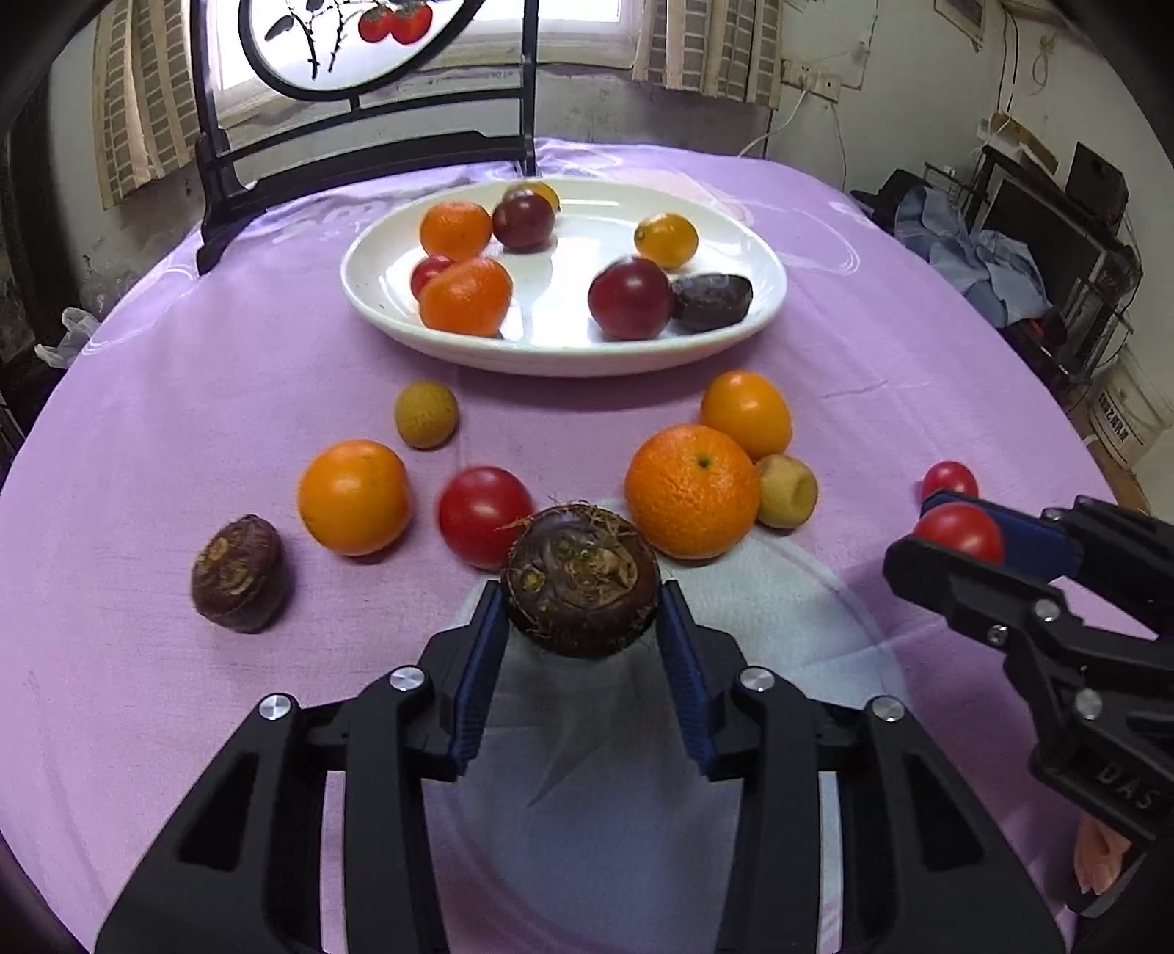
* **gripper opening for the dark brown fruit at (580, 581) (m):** 0.039
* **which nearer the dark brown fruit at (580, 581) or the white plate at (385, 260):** dark brown fruit
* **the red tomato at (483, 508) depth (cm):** 12.8
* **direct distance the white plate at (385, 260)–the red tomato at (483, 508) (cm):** 20.1
